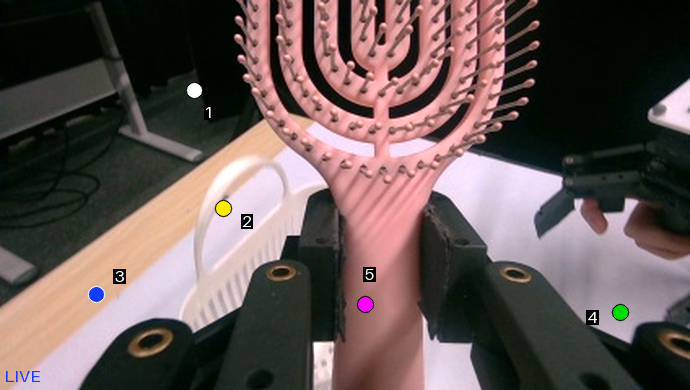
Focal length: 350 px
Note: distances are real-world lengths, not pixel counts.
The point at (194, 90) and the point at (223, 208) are 194.7cm apart.
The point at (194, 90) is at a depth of 209.2cm.
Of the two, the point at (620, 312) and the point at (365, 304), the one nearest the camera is the point at (365, 304).
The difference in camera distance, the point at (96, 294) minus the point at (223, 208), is -7.7cm.
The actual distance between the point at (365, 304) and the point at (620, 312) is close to 35.7cm.
